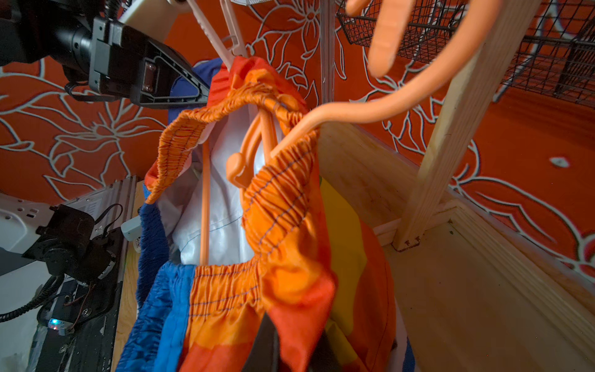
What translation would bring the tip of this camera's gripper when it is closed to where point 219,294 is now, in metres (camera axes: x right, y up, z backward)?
(-0.051, -0.024, -0.051)

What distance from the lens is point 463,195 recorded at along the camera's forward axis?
0.49 meters

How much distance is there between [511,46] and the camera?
0.18m

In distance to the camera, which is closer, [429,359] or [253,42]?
[429,359]

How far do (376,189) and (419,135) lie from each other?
18.4 centimetres

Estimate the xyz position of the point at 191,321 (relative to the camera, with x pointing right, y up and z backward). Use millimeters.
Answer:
(-71, -93, -149)

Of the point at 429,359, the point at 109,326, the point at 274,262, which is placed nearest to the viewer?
the point at 274,262

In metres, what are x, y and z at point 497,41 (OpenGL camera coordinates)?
(0.175, 0.110, -0.176)

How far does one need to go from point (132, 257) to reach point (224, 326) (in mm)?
463

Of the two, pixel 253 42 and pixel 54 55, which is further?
pixel 253 42

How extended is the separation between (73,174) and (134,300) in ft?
1.53

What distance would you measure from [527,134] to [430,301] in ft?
1.02

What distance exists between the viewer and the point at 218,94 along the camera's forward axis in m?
0.20

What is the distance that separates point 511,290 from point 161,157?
1.686 ft

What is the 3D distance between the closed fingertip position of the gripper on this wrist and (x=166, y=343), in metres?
0.12

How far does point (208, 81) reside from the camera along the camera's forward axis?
21.7 cm

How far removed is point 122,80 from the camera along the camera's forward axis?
8.39 inches

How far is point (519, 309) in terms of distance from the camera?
30.6 centimetres

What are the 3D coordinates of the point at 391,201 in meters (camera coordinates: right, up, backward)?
(0.229, -0.043, -0.476)

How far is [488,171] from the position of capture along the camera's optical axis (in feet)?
1.39

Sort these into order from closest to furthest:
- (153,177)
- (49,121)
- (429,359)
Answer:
(153,177)
(429,359)
(49,121)

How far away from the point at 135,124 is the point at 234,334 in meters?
0.69

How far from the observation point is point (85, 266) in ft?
1.32

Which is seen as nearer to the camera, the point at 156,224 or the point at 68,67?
the point at 156,224

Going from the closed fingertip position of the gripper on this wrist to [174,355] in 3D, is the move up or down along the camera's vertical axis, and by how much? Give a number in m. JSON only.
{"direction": "down", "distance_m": 0.062}

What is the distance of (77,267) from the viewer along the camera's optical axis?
1.289ft

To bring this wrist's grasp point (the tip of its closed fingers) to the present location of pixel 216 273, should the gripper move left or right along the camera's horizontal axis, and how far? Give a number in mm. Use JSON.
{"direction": "left", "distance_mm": 57}
